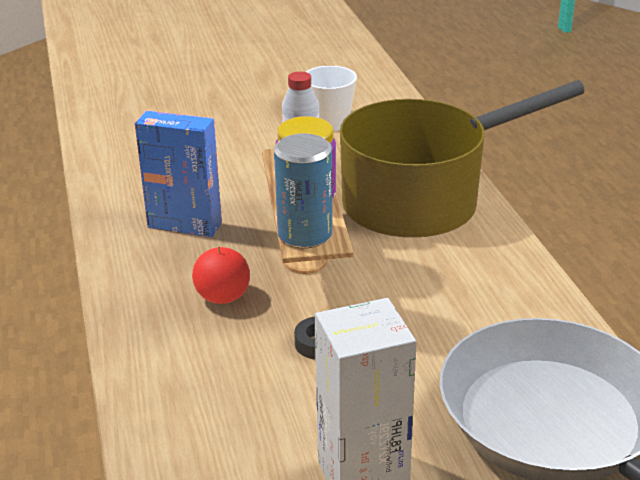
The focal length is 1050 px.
### Give me a length estimate for the box at x=179, y=172. Measure in meters. Just the number.
0.168

### Give me a length estimate for the can at x=303, y=190. Measure in meters. Just the number.
0.132

### distance camera the can at x=303, y=190
Measure in meters. Just the number.
1.193

### Which is closer to where the photo was taken from, the box at x=179, y=172 or the pan at x=547, y=399?
pan

### How wide do my fingers need to spread to hold the can at x=303, y=190 (meters)? Just the number.
0.063

### open gripper how much for the box at x=179, y=172 (meters)? Just the number.
0.105

